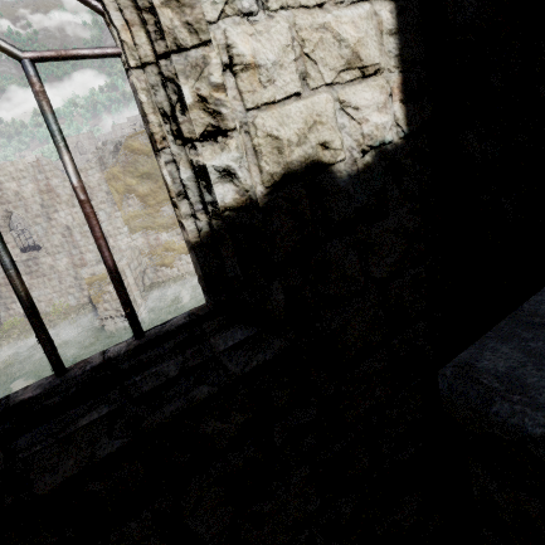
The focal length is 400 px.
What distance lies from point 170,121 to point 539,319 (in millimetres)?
1963

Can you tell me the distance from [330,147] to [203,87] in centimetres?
78

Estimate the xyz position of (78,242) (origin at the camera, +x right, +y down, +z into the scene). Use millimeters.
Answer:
(-12204, -2152, 26995)

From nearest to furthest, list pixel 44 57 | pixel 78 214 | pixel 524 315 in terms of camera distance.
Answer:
pixel 44 57
pixel 524 315
pixel 78 214

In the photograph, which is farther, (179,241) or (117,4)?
(179,241)

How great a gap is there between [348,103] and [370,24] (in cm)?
49

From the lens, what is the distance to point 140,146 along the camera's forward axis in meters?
24.5

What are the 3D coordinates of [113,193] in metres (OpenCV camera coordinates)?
(-9.69, -5.08, 25.56)

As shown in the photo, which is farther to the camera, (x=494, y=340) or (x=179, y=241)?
(x=179, y=241)

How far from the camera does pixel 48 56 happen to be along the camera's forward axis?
1.70 m

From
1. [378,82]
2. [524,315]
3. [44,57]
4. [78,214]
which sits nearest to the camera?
[44,57]

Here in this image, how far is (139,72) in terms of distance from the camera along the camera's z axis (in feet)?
5.99

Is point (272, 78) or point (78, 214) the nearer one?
point (272, 78)

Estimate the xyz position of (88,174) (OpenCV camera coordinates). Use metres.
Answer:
(-10.95, -6.08, 24.91)

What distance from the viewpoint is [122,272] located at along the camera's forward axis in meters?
24.4

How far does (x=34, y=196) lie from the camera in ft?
85.1

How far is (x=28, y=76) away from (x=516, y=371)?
2.34m

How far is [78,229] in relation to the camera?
2666 centimetres

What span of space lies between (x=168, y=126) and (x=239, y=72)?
0.43 metres

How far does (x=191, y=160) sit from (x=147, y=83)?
15.7 inches

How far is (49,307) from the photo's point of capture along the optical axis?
28.7 metres

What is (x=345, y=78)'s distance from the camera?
7.00 ft

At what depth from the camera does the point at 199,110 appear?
5.95 ft
